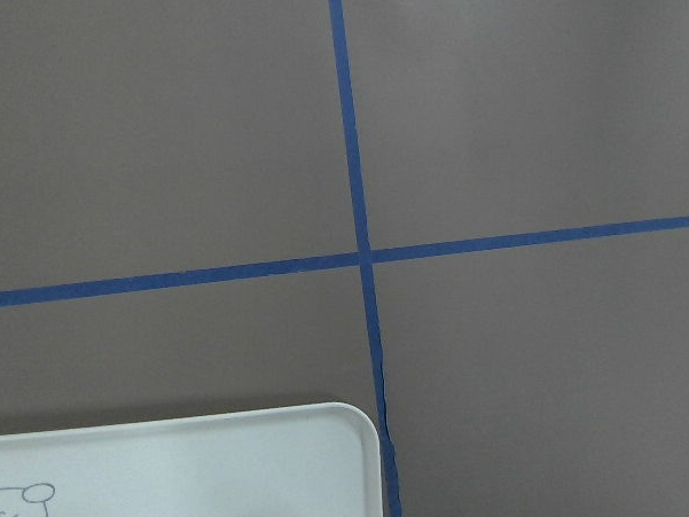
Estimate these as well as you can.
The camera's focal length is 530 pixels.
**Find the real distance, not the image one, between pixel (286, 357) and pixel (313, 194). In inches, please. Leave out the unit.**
4.8

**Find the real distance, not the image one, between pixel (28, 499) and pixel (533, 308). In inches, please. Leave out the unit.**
15.2

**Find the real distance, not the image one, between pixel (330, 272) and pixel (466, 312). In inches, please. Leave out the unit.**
4.5

